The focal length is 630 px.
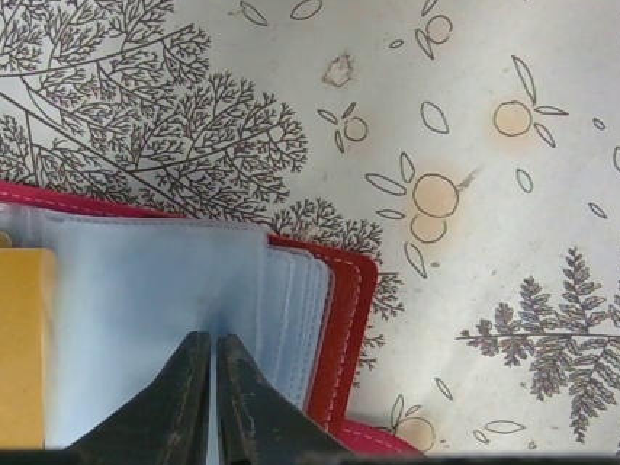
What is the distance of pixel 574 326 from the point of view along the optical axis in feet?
0.524

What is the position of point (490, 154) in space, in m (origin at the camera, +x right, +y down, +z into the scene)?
(0.041, -0.018, 0.154)

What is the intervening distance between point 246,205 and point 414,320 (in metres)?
0.050

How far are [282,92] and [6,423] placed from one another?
101mm

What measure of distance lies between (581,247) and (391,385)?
0.055 meters

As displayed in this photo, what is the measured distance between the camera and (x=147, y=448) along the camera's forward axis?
0.252 feet

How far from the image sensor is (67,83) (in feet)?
0.481

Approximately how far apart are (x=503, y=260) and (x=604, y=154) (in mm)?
32

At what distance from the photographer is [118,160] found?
14.9cm

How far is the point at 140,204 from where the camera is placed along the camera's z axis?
0.150 m

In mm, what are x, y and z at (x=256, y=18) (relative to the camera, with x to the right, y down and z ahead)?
(-13, -49, 148)

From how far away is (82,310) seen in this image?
144mm

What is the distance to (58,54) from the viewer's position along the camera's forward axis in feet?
0.478

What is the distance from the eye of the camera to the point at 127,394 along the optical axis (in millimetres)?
147

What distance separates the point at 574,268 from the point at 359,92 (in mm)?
66

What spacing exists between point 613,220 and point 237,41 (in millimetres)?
97

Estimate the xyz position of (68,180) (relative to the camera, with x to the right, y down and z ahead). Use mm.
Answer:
(-59, -13, 149)

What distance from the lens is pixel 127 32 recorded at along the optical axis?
0.146 m
